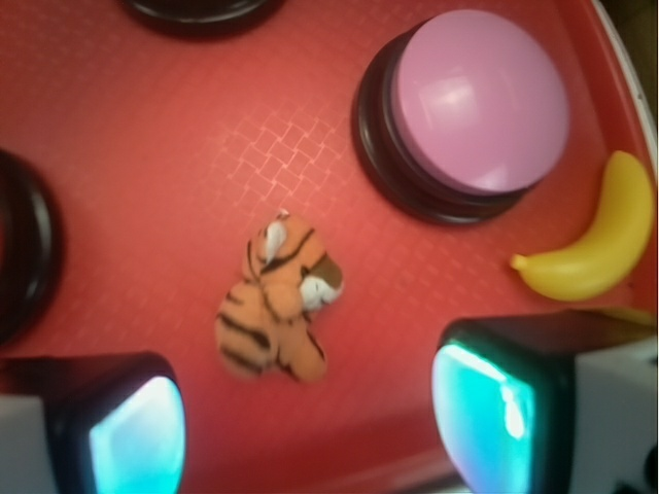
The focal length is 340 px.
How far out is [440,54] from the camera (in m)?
0.115

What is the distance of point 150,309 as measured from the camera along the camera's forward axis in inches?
5.24

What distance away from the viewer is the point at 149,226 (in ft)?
0.442

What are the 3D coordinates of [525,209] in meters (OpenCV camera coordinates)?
(0.099, -0.020, 0.154)

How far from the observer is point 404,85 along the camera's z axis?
0.115 meters

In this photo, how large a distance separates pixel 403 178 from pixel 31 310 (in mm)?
149

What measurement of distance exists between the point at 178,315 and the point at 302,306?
57 mm

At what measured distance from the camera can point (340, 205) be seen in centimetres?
14.3

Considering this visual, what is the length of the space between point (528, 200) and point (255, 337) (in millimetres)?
140

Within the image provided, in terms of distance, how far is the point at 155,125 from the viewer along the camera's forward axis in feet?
0.451

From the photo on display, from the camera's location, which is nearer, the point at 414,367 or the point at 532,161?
the point at 532,161

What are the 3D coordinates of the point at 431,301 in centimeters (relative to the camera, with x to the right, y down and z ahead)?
(5.1, 2.1, 14.6)

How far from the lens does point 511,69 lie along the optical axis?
0.383ft

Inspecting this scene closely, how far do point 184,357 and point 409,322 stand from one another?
0.306 feet

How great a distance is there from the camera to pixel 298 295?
0.106m

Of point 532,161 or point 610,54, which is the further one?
point 610,54

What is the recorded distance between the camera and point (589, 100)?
163mm

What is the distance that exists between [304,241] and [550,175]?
0.129m

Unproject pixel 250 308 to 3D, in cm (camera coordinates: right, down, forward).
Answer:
(-1.9, 1.7, 10.3)

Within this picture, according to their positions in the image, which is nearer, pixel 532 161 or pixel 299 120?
pixel 532 161

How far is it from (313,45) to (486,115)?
8.1 cm
